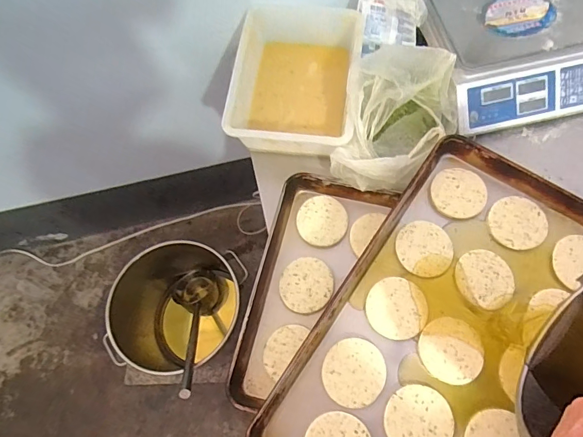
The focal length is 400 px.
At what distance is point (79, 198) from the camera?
55.00 inches

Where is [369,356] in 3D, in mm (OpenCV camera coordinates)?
(118, 207, 598)

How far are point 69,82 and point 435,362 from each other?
3.310ft

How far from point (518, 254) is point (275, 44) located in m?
0.637

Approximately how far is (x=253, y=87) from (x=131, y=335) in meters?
0.895

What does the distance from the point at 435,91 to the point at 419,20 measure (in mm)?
142

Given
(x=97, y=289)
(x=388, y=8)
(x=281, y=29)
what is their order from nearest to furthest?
(x=388, y=8), (x=281, y=29), (x=97, y=289)

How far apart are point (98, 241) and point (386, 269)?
129.0 centimetres

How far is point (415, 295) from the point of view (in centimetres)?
62.1

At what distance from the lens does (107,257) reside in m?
1.595

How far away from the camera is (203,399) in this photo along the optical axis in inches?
54.41

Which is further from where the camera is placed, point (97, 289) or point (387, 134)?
point (97, 289)

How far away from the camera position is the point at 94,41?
0.962 m

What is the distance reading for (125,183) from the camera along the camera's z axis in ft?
4.550

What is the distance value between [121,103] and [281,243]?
704mm

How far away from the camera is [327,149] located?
2.462 feet

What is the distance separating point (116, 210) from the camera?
1496mm

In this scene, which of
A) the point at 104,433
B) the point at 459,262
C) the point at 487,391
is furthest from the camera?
the point at 104,433

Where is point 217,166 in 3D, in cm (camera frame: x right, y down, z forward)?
(-25.1, -18.1, 141.8)

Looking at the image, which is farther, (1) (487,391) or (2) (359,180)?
(2) (359,180)

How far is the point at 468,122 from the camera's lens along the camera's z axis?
0.743 m

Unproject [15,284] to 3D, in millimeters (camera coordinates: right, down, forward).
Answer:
(-996, 238, 1543)

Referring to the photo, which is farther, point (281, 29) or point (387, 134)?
point (281, 29)
